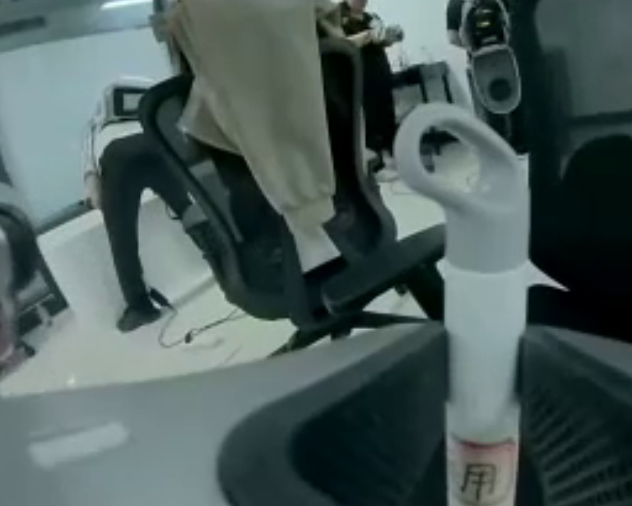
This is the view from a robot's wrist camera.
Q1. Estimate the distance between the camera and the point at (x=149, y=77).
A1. 3177mm

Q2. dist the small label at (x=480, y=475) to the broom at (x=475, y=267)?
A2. 79mm

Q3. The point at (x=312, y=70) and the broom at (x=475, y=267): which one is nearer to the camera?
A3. The broom at (x=475, y=267)

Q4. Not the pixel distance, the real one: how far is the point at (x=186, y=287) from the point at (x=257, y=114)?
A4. 1942mm

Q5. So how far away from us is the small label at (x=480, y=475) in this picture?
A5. 120mm

